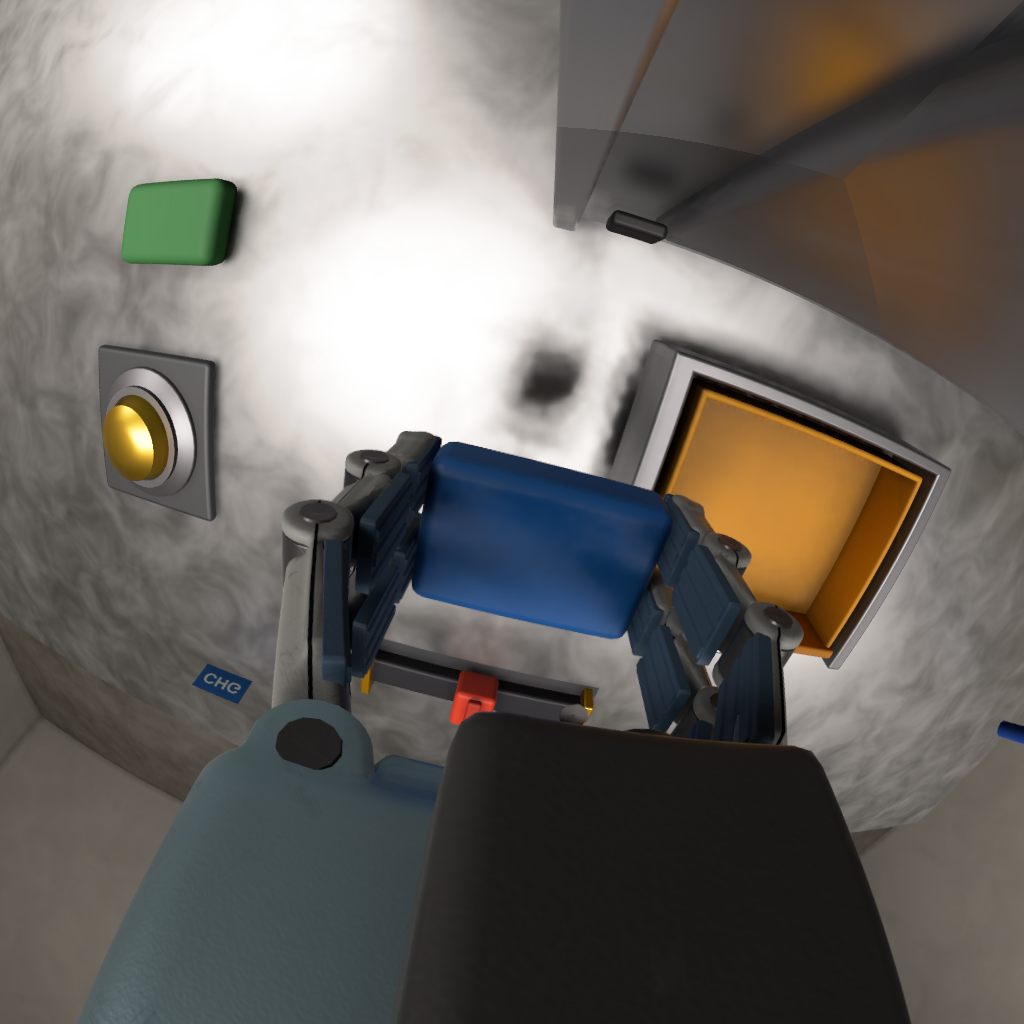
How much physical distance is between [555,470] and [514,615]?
0.048 m

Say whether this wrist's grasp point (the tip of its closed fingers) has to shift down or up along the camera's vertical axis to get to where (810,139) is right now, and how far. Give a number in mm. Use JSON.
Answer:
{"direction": "up", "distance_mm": 73}

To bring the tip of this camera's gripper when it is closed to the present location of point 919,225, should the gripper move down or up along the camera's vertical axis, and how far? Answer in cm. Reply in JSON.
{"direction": "up", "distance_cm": 6.1}

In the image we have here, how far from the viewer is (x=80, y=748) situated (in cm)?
228.2

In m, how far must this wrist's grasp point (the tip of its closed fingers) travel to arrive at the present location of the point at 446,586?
0.030

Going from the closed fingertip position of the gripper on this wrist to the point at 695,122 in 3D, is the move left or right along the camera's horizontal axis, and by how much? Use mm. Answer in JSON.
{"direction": "right", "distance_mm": 28}

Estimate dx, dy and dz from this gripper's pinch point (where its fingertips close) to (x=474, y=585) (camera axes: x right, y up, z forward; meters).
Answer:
(-0.019, -0.010, 0.001)

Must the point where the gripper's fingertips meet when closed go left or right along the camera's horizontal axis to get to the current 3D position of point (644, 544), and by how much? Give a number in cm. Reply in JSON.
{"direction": "right", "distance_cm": 3.1}

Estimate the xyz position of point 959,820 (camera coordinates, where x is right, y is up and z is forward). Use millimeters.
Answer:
(2540, -1751, 1547)

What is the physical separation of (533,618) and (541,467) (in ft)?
0.158

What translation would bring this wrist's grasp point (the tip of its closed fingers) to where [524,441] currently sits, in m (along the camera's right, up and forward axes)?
(-0.001, 0.054, 0.135)

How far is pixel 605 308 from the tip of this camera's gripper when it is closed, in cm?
16.3

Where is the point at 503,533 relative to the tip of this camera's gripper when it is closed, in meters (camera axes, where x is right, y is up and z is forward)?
(-0.010, 0.006, -0.007)

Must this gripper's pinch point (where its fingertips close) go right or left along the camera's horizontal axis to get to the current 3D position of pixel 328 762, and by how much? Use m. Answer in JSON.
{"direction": "left", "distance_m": 0.028}

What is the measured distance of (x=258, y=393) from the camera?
0.281 m

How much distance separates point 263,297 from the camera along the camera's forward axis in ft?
0.833

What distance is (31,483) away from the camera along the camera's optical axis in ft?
1.084

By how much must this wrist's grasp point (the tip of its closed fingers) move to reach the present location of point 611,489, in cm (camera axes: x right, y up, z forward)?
(2.2, 1.9, -0.6)

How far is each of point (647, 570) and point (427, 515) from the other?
2.68 inches

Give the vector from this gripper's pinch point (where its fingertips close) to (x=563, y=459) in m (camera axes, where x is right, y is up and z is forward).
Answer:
(0.022, 0.044, 0.138)
